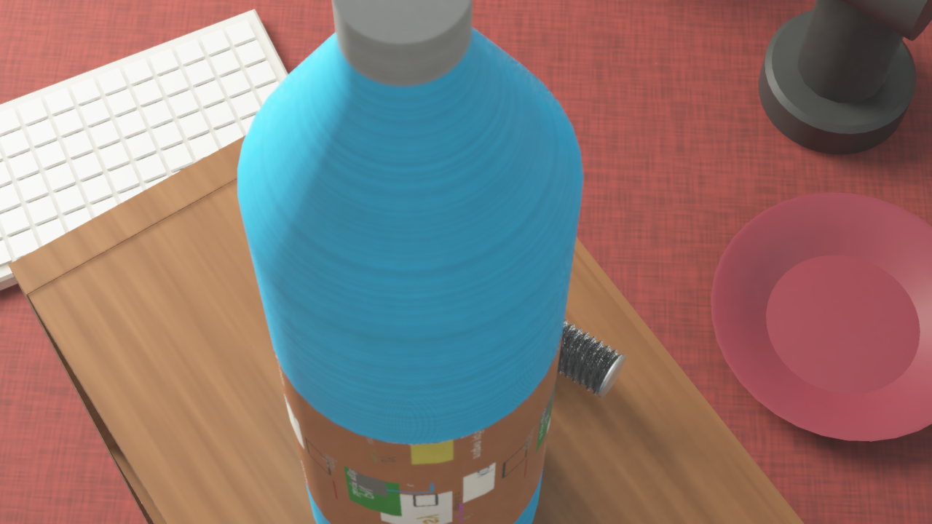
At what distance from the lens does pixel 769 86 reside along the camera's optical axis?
3.612 ft

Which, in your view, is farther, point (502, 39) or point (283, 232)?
point (502, 39)

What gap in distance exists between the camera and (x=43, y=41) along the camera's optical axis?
1151 mm

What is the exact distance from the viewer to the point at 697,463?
2.046ft

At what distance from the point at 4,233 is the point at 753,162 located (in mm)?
504

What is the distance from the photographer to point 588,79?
1.139 metres

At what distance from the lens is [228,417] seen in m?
0.631

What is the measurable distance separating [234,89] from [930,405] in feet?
1.655

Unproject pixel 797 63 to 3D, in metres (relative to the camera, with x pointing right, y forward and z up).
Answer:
(0.226, 1.105, 0.135)

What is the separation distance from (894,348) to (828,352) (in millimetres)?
43

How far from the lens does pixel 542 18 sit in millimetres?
1163

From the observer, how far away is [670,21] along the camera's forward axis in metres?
1.163

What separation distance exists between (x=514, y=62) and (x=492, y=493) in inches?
6.77

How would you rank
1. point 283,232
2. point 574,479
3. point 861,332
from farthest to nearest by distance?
point 861,332
point 574,479
point 283,232

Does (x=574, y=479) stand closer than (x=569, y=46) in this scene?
Yes

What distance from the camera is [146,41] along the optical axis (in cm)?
115.1

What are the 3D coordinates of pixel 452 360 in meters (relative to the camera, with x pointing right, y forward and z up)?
(-0.003, 0.413, -0.025)
